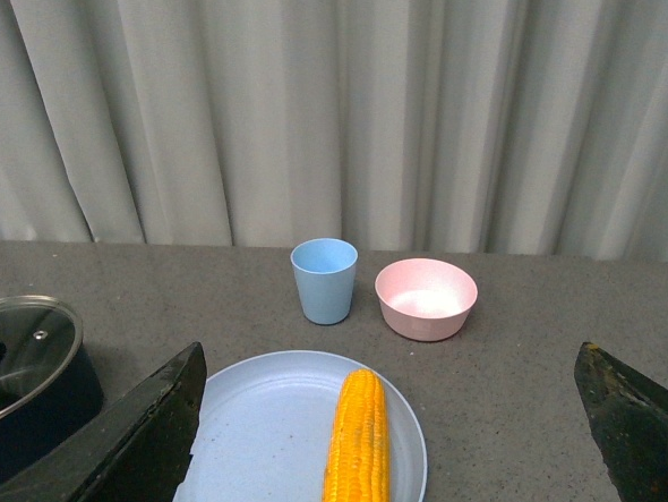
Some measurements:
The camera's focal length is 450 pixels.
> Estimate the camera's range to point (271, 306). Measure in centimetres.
Its depth is about 58.6 cm.
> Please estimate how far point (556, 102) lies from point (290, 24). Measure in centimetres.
Estimated: 35.5 cm.
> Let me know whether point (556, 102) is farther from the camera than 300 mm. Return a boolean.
true
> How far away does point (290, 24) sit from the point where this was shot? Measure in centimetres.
Around 54.0 cm.
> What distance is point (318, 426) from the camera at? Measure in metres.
0.416 m from the camera.
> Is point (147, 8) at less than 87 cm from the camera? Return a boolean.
true
